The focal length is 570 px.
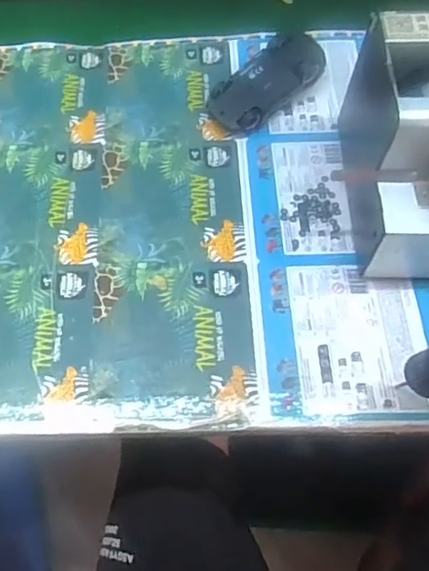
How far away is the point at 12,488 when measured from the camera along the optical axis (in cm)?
101.4

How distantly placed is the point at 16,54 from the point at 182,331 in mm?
406

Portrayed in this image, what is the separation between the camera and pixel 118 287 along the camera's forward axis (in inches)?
20.52

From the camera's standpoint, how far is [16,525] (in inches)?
39.34

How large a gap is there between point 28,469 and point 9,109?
682 millimetres

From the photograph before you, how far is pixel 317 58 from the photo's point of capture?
0.603 m

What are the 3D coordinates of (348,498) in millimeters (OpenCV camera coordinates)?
(228, 368, 1058)

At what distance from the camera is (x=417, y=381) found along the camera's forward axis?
0.435 metres

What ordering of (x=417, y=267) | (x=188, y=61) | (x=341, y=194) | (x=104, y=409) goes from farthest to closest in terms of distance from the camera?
(x=188, y=61), (x=341, y=194), (x=417, y=267), (x=104, y=409)

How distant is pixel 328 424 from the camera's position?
1.567 feet

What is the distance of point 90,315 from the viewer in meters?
0.507

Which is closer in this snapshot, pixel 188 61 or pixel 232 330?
pixel 232 330

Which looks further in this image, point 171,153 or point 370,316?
point 171,153

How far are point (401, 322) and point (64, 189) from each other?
341 millimetres

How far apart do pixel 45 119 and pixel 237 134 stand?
212mm

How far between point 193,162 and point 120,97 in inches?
4.91

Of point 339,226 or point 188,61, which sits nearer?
point 339,226

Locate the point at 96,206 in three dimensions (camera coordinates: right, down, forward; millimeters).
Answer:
(-119, -80, 561)

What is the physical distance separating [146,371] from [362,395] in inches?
6.98

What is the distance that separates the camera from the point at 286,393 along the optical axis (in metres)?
0.486

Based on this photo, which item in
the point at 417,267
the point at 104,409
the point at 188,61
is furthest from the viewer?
the point at 188,61

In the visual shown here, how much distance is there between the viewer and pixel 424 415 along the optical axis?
0.482m

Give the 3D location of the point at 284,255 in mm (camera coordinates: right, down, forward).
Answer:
(64, -29, 545)
